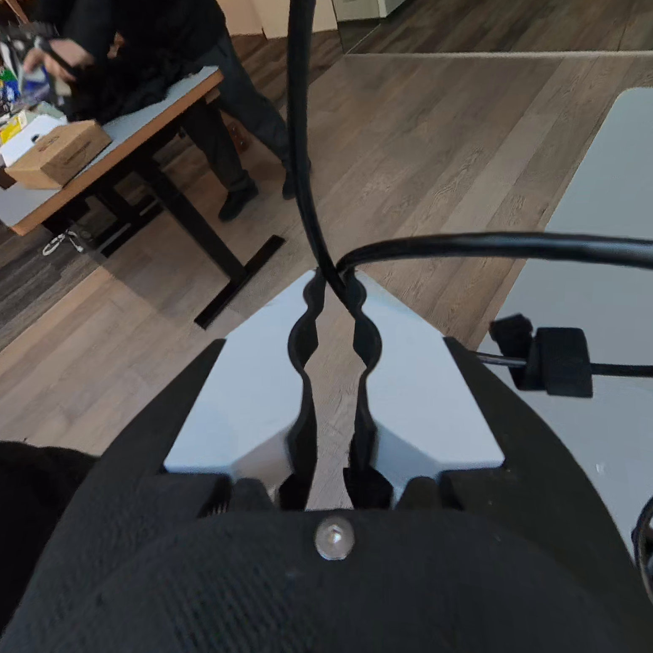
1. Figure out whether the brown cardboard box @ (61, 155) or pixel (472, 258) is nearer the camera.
Pretty sure it's the brown cardboard box @ (61, 155).
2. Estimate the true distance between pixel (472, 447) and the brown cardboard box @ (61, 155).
Roughly 117.5 cm in a straight line.
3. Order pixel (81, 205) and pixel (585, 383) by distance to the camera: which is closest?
Pixel (585, 383) is nearer.
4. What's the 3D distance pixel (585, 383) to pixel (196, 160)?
Looks like 279.0 cm.
